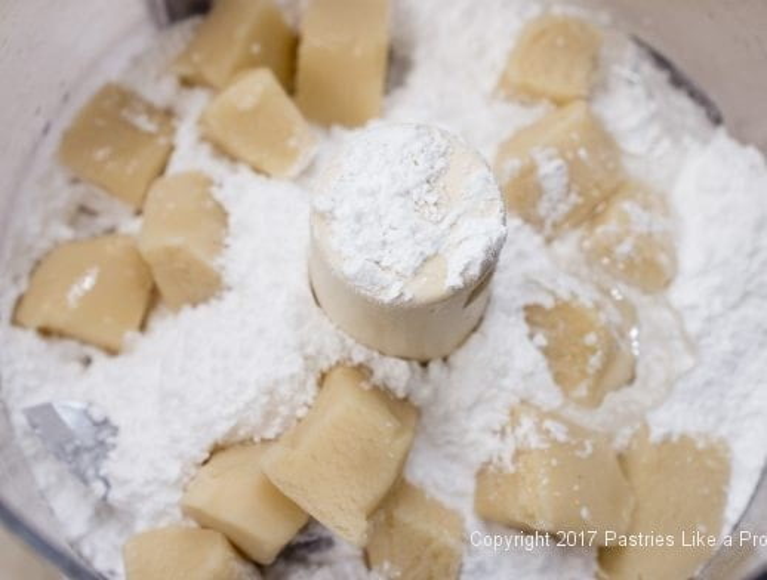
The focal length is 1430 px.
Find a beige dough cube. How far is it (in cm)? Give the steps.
Position in the image: (344, 453)
Endpoints: (316, 518), (373, 386)
Span in the image = sqrt((373 - 316)^2 + (518 - 386)^2) = 144 px
Actual span: about 3.2 cm
Distance from the camera = focal length * actual span / span in the image = 1430 * 3.2 / 144 = 31.8 cm
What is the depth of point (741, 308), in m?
0.356
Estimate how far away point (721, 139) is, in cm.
38.0
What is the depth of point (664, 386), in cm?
34.9
